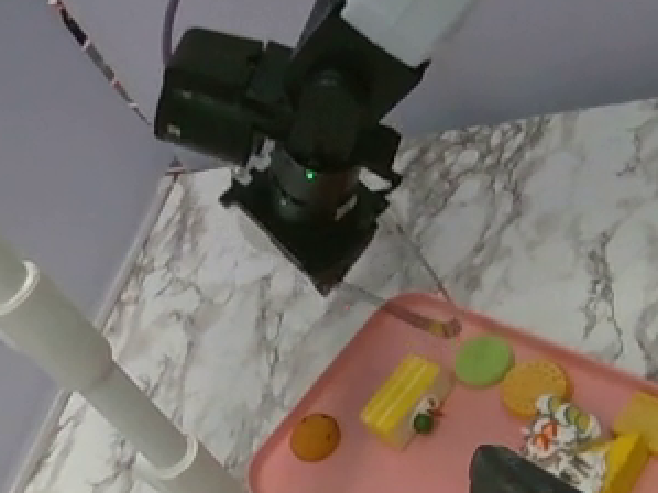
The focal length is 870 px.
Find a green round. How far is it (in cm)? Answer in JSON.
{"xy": [487, 357], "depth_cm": 65.0}
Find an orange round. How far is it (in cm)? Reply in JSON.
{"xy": [531, 379], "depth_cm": 61.5}
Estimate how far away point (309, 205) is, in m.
0.55
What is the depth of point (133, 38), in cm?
93.6
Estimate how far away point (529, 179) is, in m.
0.75
